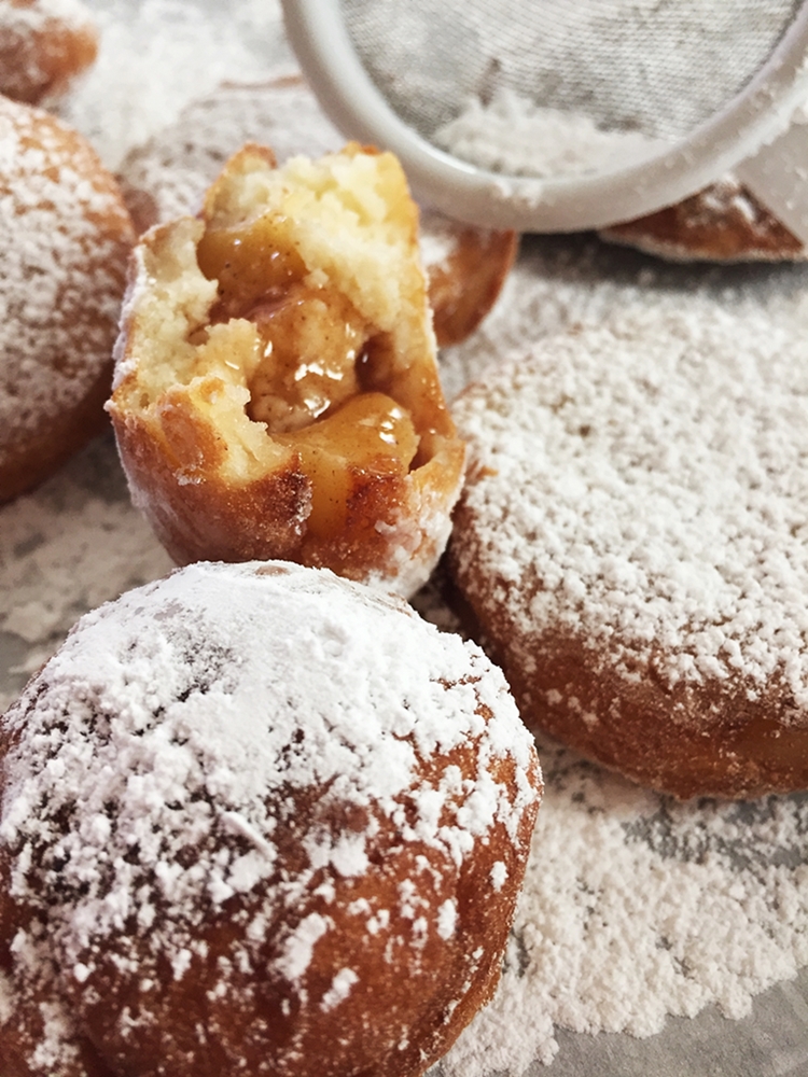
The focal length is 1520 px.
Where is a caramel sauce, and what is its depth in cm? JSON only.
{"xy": [311, 367], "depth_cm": 25.2}
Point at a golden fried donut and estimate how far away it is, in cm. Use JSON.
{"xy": [290, 374], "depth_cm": 25.1}
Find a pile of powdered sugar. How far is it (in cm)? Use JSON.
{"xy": [538, 140], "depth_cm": 32.1}
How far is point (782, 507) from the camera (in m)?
0.262
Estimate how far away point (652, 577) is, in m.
0.255
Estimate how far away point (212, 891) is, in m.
0.203
